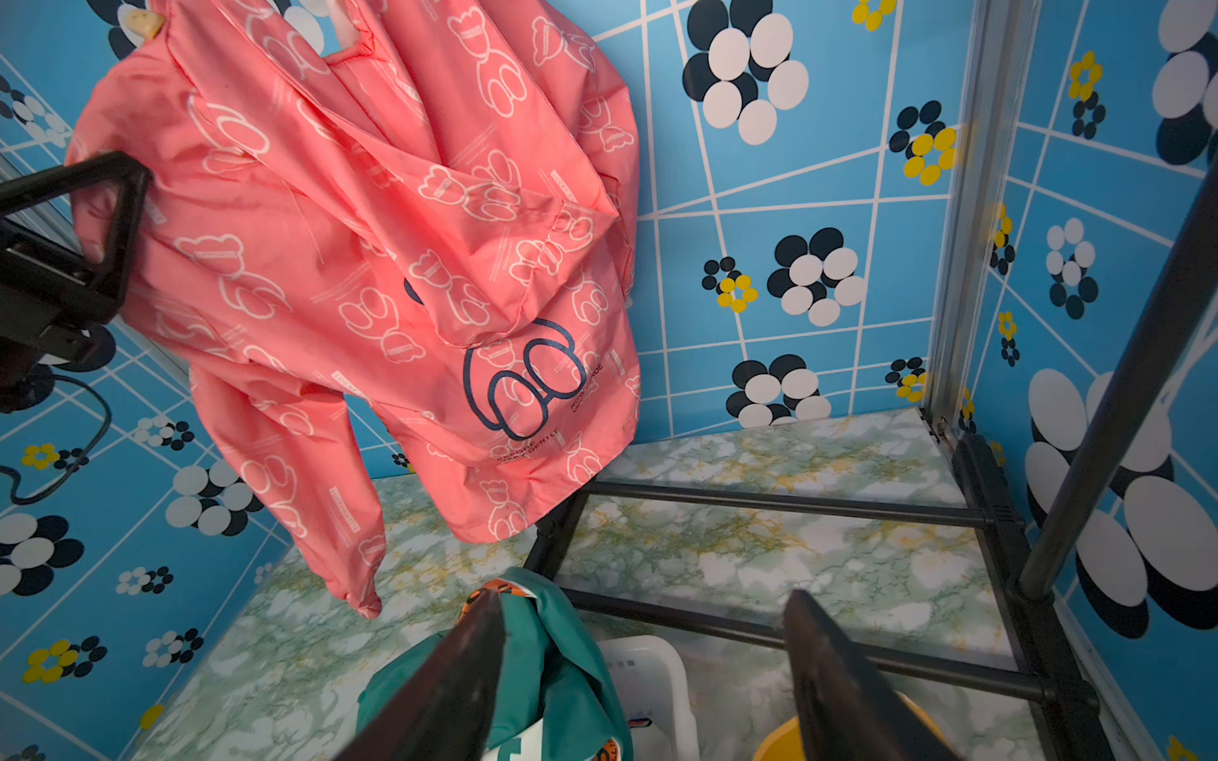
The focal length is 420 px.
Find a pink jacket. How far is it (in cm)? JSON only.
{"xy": [387, 241], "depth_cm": 30.8}
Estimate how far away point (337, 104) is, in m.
0.29
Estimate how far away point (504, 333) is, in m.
0.37
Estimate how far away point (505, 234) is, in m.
0.35
